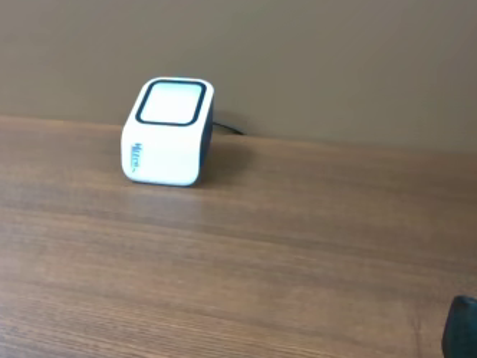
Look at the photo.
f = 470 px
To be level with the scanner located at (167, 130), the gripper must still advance 0.395 metres.
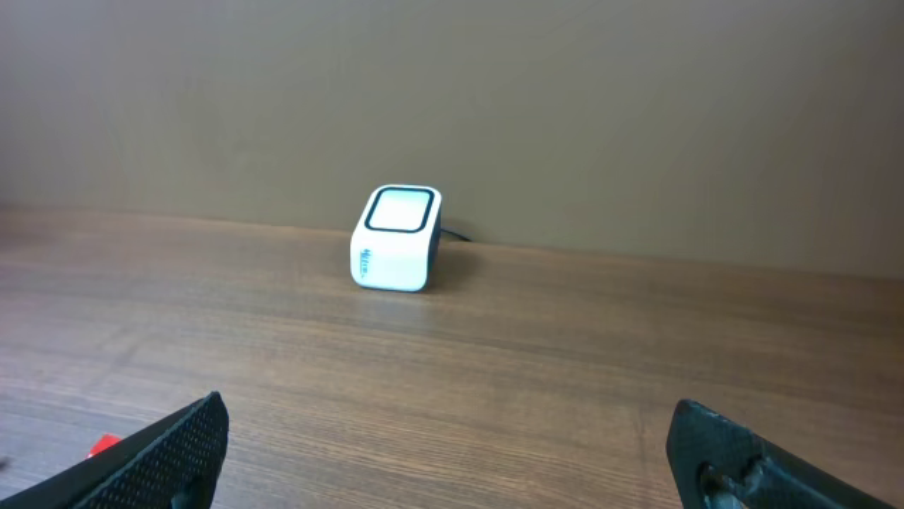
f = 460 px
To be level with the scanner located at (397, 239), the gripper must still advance 0.391 metres.
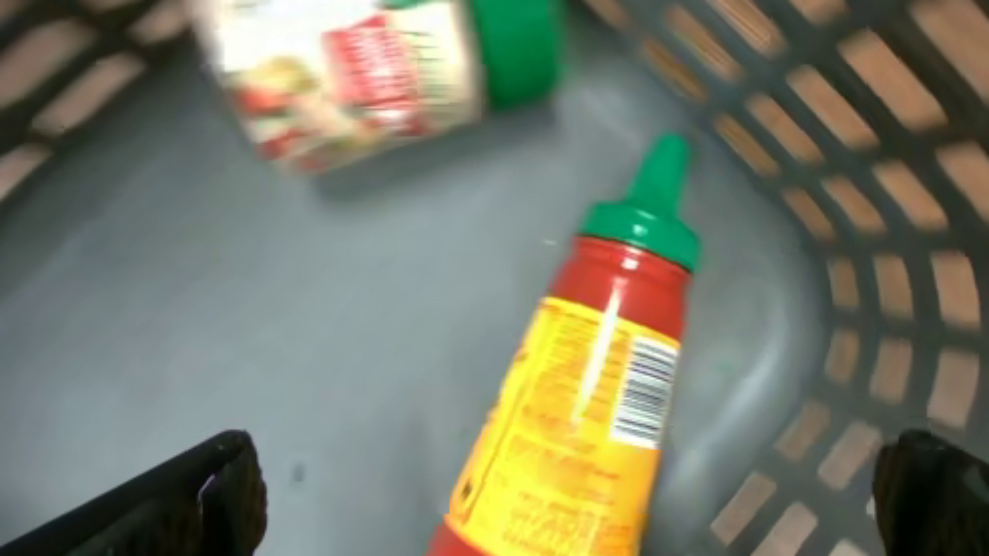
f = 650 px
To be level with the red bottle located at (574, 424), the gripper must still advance 0.063 metres.
